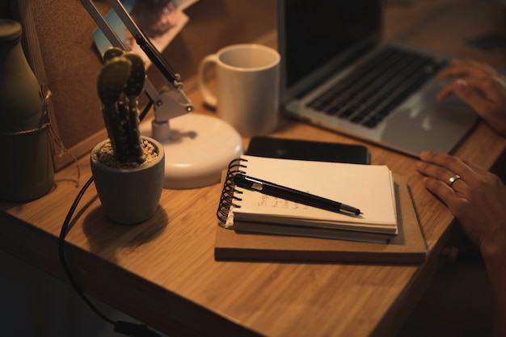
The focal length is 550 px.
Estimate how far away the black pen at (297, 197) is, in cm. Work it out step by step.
Opposite edges: (233, 178), (360, 215)
True span parallel to the image plane ~ 18.5 cm
Span in pixels = sqrt((360 - 233)**2 + (215 - 178)**2) = 132 px
Distance = focal length * true span / span in pixels = 550 * 18.5 / 132 = 77.1 cm
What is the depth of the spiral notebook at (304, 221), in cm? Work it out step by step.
Opposite edges: (216, 212), (417, 216)
True span parallel to the image plane ~ 26.6 cm
Span in pixels = sqrt((417 - 216)**2 + (216 - 212)**2) = 201 px
Distance = focal length * true span / span in pixels = 550 * 26.6 / 201 = 72.8 cm
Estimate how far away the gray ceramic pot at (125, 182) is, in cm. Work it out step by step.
Opposite edges: (142, 136), (141, 222)
True span parallel to the image plane ~ 11.8 cm
Span in pixels = sqrt((142 - 141)**2 + (222 - 136)**2) = 86 px
Distance = focal length * true span / span in pixels = 550 * 11.8 / 86 = 75.5 cm
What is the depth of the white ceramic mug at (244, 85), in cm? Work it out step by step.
Opposite edges: (248, 43), (248, 137)
True span parallel to the image plane ~ 17.1 cm
Span in pixels = 137 - 43 = 94 px
Distance = focal length * true span / span in pixels = 550 * 17.1 / 94 = 100.1 cm
